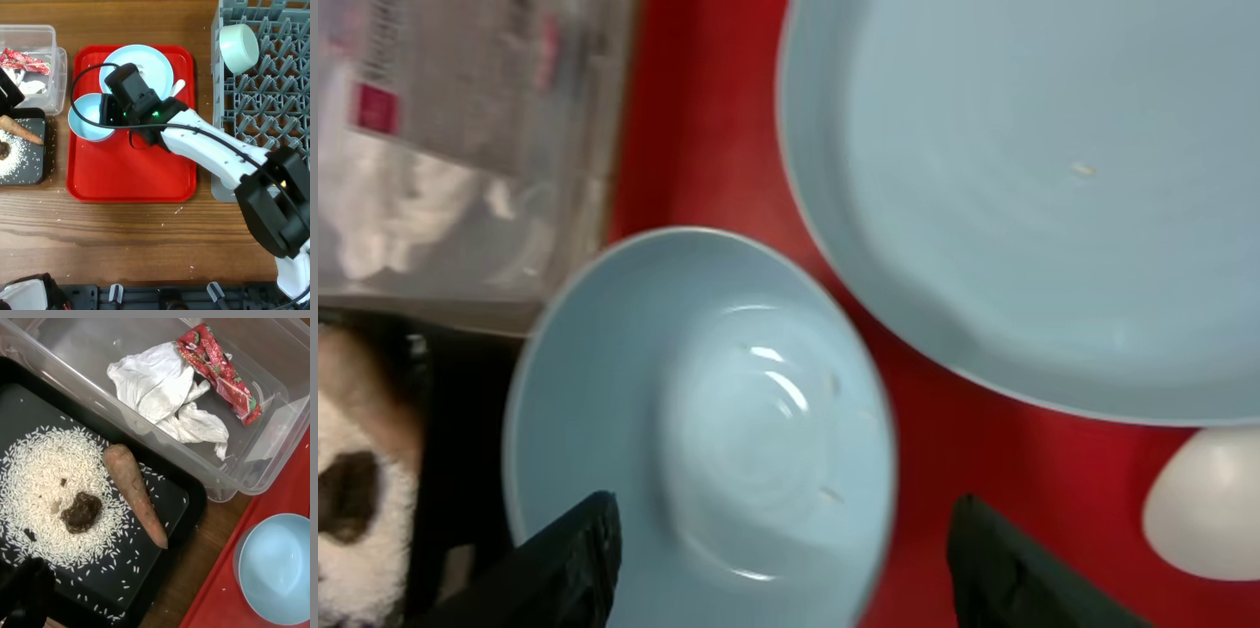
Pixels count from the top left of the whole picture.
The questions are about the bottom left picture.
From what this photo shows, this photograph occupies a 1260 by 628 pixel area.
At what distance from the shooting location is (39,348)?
0.240 meters

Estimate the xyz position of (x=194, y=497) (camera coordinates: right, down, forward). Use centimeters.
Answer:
(4.6, 2.9, 32.4)

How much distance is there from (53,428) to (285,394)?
0.961 ft

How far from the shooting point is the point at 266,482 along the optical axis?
23.9 centimetres

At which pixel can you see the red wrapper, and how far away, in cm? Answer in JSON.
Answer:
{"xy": [221, 370], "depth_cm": 33.2}

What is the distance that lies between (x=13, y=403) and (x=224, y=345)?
26.5cm

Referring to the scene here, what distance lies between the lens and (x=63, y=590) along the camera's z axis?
30.4cm

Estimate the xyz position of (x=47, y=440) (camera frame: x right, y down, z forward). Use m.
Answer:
(-0.117, -0.036, 0.323)

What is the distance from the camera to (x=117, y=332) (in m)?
0.351

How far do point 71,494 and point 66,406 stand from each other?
9.7 cm

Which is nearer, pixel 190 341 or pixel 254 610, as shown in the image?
pixel 254 610

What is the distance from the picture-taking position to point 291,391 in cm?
34.1

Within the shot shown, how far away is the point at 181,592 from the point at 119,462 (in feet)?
0.545

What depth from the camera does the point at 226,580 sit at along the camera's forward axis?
327mm

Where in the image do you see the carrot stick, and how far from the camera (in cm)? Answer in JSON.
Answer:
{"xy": [134, 490], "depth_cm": 30.1}

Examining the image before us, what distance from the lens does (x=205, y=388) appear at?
1.096 feet

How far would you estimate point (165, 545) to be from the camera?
0.312 metres
